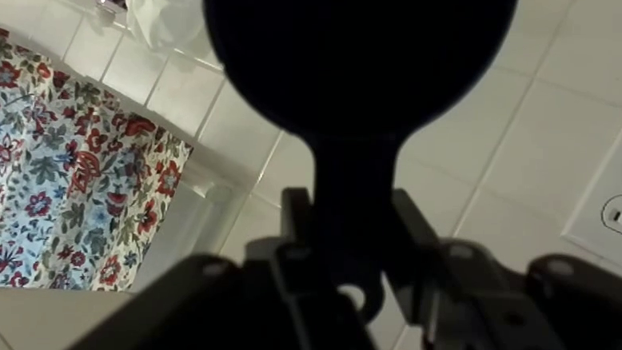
Q1. What's farther from the viewpoint: the surface at column 528, row 104 or the surface at column 112, row 244? Tell me briefly.
A1. Probably the surface at column 112, row 244.

Q2. Less than 30 centimeters from the camera: is that where the surface at column 141, row 76 is? (yes/no)
A2. No

Q3. How far is the surface at column 436, row 328 from where the picture was taken? Tell me briefly.
A3. Roughly 13.1 centimeters from the viewpoint.

Q4. For this image, determine the depth of the surface at column 164, row 256. Tell me briefly.
A4. Approximately 71.0 centimeters.

Q5. Taking depth into account, what's the distance between the surface at column 528, row 104 and the surface at column 436, row 328? Answer in a sentence.
A5. I'd say 47.4 centimeters.

Q6. Need to know how much deeper the surface at column 31, row 281 is than the surface at column 500, row 203. Tell me briefly.
A6. Looks like 18.2 centimeters.

